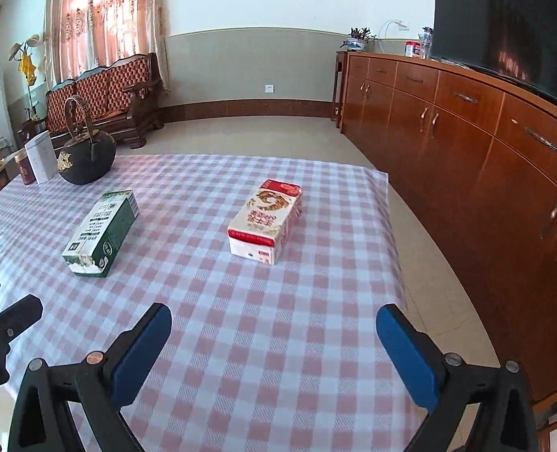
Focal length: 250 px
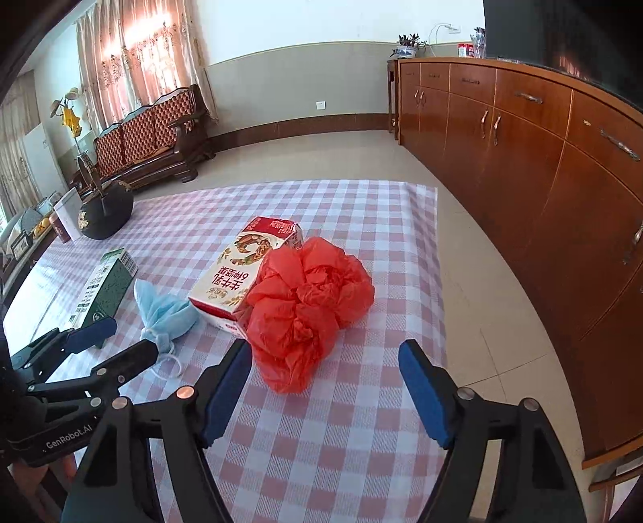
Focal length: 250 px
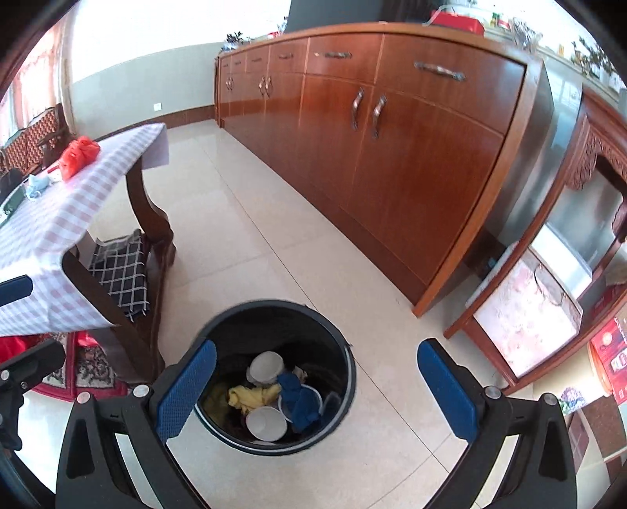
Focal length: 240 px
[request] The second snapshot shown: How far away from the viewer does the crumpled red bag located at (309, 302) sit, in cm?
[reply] 14.0 centimetres.
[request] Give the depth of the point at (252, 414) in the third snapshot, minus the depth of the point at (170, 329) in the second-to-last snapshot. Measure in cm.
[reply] 19.1 centimetres.
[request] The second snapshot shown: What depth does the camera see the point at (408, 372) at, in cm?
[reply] 9.8 centimetres.
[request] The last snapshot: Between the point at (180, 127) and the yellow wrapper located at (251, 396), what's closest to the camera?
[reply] The yellow wrapper located at (251, 396).
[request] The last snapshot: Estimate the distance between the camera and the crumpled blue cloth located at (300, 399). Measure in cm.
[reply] 39.9 centimetres.
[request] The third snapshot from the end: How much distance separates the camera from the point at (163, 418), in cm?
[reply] 12.4 centimetres.
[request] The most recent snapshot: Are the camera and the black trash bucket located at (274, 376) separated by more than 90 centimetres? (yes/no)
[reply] No.
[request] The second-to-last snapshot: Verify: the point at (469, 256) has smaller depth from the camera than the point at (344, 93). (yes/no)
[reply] Yes.
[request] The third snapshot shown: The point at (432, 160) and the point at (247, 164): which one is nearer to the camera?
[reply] The point at (432, 160).
